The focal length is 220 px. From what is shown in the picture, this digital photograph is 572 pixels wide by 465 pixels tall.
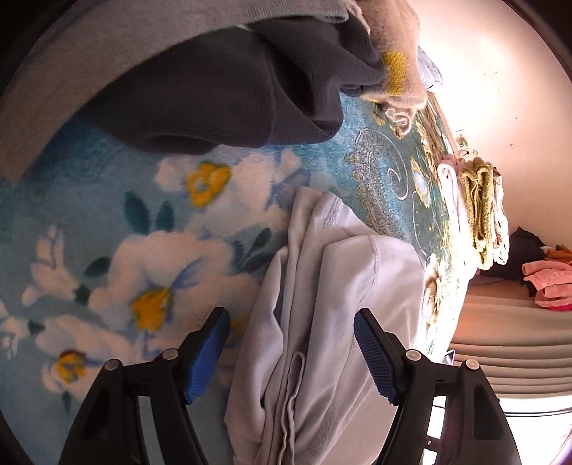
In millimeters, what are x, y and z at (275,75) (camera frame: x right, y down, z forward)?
(-7, -96, 93)

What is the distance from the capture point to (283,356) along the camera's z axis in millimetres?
126

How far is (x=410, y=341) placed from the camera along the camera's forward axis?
18.7 cm

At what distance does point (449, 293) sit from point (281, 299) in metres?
0.467

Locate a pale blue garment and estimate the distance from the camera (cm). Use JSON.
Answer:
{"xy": [322, 322], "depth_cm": 13.1}

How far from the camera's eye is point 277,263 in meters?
0.130

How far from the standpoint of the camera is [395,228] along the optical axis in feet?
0.783

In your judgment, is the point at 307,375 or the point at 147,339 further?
the point at 307,375

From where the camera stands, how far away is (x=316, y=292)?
0.141m

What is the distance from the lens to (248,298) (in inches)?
5.24

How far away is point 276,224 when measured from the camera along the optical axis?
0.144m

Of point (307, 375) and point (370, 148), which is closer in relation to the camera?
point (307, 375)

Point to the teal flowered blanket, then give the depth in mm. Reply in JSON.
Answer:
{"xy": [107, 222], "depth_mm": 86}

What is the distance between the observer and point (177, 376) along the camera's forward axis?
6.4cm

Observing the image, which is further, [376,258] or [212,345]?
[376,258]

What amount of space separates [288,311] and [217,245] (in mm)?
59

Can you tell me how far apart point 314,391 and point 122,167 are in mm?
176

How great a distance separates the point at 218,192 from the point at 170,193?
0.029 meters

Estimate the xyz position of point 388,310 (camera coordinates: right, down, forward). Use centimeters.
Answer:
(8.9, 5.4, 17.8)
